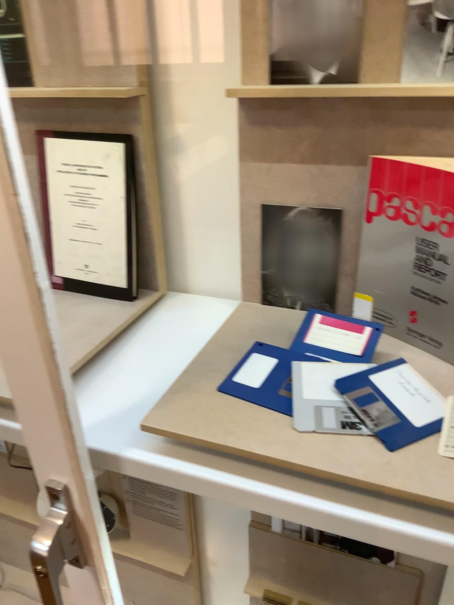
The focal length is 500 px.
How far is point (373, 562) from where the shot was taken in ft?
3.00

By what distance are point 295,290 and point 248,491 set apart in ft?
1.01

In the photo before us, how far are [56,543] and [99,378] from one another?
19 centimetres

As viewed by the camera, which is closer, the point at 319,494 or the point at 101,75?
the point at 319,494

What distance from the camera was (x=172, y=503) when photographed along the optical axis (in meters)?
1.05

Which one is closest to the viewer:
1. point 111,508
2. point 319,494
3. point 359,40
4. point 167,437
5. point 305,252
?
point 319,494

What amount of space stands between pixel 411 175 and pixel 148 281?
0.40 m

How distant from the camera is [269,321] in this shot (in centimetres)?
68

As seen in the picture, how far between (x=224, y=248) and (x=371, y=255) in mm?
242

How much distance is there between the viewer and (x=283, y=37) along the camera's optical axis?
58 cm

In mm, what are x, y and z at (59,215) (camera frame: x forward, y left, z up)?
(756, 250, 121)

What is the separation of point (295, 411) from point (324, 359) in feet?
0.28

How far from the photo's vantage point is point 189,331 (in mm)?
711

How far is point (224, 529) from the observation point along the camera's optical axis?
109 centimetres

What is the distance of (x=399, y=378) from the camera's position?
525mm

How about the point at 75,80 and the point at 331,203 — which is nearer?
the point at 331,203

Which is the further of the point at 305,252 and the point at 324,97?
the point at 305,252

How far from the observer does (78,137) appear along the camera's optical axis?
70 centimetres

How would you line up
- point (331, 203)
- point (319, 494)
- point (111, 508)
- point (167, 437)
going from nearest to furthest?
point (319, 494), point (167, 437), point (331, 203), point (111, 508)

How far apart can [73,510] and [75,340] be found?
0.66ft

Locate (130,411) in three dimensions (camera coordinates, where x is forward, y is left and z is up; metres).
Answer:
(0.57, 0.11, -0.13)

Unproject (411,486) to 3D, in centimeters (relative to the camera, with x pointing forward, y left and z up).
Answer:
(42, -15, -16)

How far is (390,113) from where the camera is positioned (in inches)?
22.5
